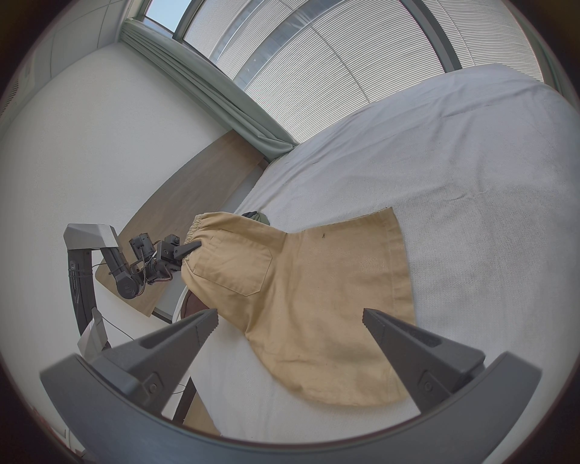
Input: Estimate, in the real 3D scene, the distance from the surface at (333, 169) to the surface at (250, 94).
A. 1.88 m
B. 1.12 m
Output: B
Input: Estimate how far from the lens the surface at (424, 195) is.
A. 0.19 m
B. 0.11 m
Output: A
Input: Next, the distance between the surface at (424, 195) and the surface at (366, 340).
A. 0.10 m
B. 0.22 m
C. 0.05 m
Output: B
